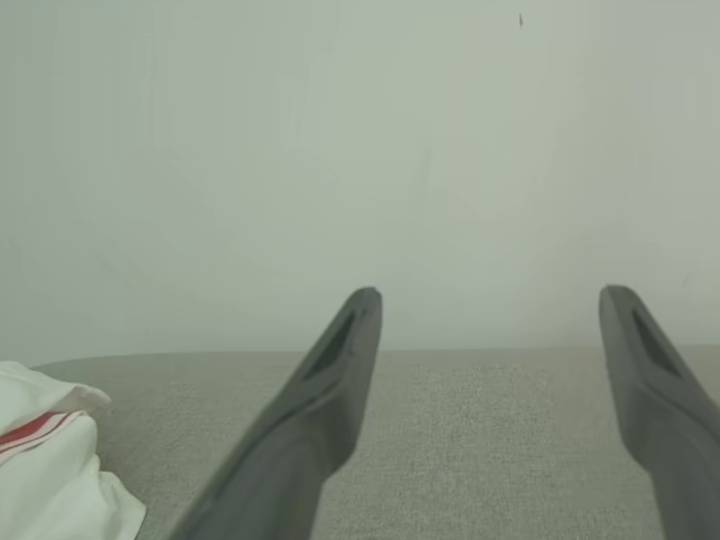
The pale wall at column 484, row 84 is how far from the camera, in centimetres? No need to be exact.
49 cm

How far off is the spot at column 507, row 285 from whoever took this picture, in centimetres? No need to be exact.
54 cm

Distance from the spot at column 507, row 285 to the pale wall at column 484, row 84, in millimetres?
198 mm

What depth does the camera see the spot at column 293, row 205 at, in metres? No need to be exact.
0.55 m

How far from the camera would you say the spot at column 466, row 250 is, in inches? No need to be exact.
21 in

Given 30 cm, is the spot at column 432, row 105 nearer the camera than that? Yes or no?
No

